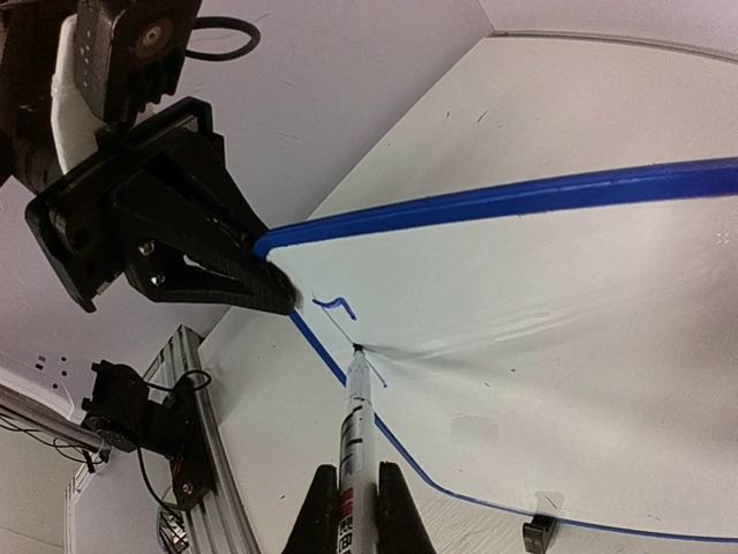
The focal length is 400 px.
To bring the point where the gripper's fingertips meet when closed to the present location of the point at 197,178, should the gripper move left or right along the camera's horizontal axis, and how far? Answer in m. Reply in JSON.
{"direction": "left", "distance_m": 0.066}

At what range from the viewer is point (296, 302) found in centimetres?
15.2

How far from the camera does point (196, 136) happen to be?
15.2cm

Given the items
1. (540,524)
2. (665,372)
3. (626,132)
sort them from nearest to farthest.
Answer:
1. (665,372)
2. (540,524)
3. (626,132)

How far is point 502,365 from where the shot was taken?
11.5cm

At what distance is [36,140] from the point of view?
0.497 feet

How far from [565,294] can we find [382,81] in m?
0.564

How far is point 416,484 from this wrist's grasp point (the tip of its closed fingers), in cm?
21.0

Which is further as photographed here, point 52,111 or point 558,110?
point 558,110

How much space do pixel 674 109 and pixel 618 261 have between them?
374 mm

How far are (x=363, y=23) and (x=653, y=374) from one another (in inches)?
23.07

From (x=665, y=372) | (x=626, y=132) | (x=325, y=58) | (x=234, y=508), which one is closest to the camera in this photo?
(x=665, y=372)

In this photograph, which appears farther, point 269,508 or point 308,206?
point 308,206

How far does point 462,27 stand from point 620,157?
16.37 inches

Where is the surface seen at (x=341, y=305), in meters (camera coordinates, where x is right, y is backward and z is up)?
(-0.006, -0.136, -0.009)

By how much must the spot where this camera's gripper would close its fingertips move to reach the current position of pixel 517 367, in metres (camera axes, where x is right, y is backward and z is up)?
(0.045, -0.018, 0.024)

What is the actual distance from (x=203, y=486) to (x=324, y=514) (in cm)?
40.3

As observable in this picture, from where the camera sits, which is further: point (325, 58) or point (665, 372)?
point (325, 58)

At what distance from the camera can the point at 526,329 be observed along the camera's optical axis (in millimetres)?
99

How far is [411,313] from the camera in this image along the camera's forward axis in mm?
119

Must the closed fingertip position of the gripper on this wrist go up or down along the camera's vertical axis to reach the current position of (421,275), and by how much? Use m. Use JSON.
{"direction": "up", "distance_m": 0.052}

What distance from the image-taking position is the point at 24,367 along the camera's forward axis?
304 mm

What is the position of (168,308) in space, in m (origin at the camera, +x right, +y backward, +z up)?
(-0.303, -0.581, -0.048)

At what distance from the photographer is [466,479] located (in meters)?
0.201

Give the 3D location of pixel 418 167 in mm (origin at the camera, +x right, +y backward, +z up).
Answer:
(73, -487, 139)

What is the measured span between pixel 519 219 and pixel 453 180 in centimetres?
37.4

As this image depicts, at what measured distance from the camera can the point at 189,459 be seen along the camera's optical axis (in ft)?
1.375
